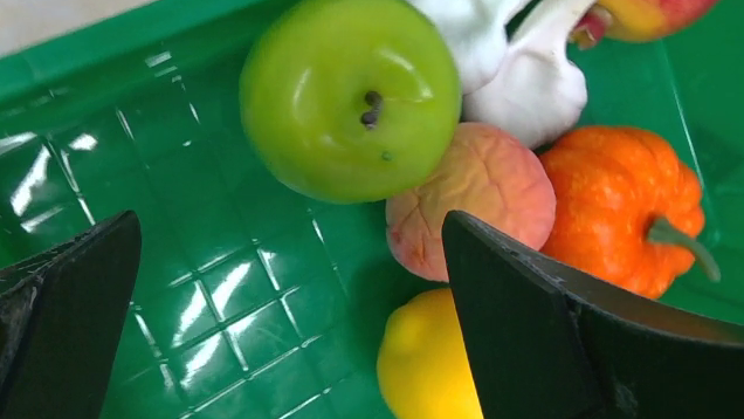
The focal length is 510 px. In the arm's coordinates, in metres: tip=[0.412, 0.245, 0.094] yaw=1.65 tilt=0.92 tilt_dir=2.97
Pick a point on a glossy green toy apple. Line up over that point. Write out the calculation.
Glossy green toy apple: pixel (352, 96)
Spot straight below the gripper: (242, 201)
Gap right in the picture ≈ 0.019 m
Gap up in the picture ≈ 0.038 m
Picture right, in the arm's axes = (cos(yaw), sin(yaw)) = (cos(1.65), sin(1.65)) = (-0.079, 0.997)
Picture up, in the arm's axes = (-sin(yaw), cos(yaw)) = (-0.997, -0.079)
Move = gap right * picture right + gap up * picture up = 0.019 * (-0.079, 0.997) + 0.038 * (-0.997, -0.079) = (-0.039, 0.016) m
New position = tip + move = (0.412, 0.245) + (-0.039, 0.016) = (0.373, 0.261) m
Distance to move = sqrt((-0.039)^2 + 0.016^2) = 0.042 m
Already lined up (within 0.02 m)? 0.042 >= 0.02, so no
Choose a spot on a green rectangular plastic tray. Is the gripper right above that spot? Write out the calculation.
Green rectangular plastic tray: pixel (42, 68)
Spot straight below the gripper: (242, 201)
Gap right in the picture ≈ -0.068 m
Gap up in the picture ≈ 0.043 m
Picture right, in the arm's axes = (cos(yaw), sin(yaw)) = (cos(1.65), sin(1.65)) = (-0.079, 0.997)
Picture up, in the arm's axes = (-sin(yaw), cos(yaw)) = (-0.997, -0.079)
Move = gap right * picture right + gap up * picture up = -0.068 * (-0.079, 0.997) + 0.043 * (-0.997, -0.079) = (-0.037, -0.071) m
New position = tip + move = (0.412, 0.245) + (-0.037, -0.071) = (0.375, 0.174) m
Distance to move = sqrt((-0.037)^2 + (-0.071)^2) = 0.080 m
Lined up (within 0.02 m)? 0.080 >= 0.02, so no
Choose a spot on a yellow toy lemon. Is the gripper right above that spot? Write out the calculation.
Yellow toy lemon: pixel (428, 371)
Spot straight below the gripper: (242, 201)
Gap right in the picture ≈ 0.061 m
Gap up in the picture ≈ -0.061 m
Picture right, in the arm's axes = (cos(yaw), sin(yaw)) = (cos(1.65), sin(1.65)) = (-0.079, 0.997)
Picture up, in the arm's axes = (-sin(yaw), cos(yaw)) = (-0.997, -0.079)
Move = gap right * picture right + gap up * picture up = 0.061 * (-0.079, 0.997) + (-0.061) * (-0.997, -0.079) = (0.056, 0.066) m
New position = tip + move = (0.412, 0.245) + (0.056, 0.066) = (0.468, 0.311) m
Distance to move = sqrt(0.056^2 + 0.066^2) = 0.087 m
Lined up (within 0.02 m)? 0.087 >= 0.02, so no
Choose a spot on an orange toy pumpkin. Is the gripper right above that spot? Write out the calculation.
Orange toy pumpkin: pixel (627, 207)
Spot straight below the gripper: (242, 201)
Gap right in the picture ≈ 0.150 m
Gap up in the picture ≈ -0.001 m
Picture right, in the arm's axes = (cos(yaw), sin(yaw)) = (cos(1.65), sin(1.65)) = (-0.079, 0.997)
Picture up, in the arm's axes = (-sin(yaw), cos(yaw)) = (-0.997, -0.079)
Move = gap right * picture right + gap up * picture up = 0.150 * (-0.079, 0.997) + (-0.001) * (-0.997, -0.079) = (-0.011, 0.150) m
New position = tip + move = (0.412, 0.245) + (-0.011, 0.150) = (0.401, 0.395) m
Distance to move = sqrt((-0.011)^2 + 0.150^2) = 0.150 m
Lined up (within 0.02 m)? 0.150 >= 0.02, so no
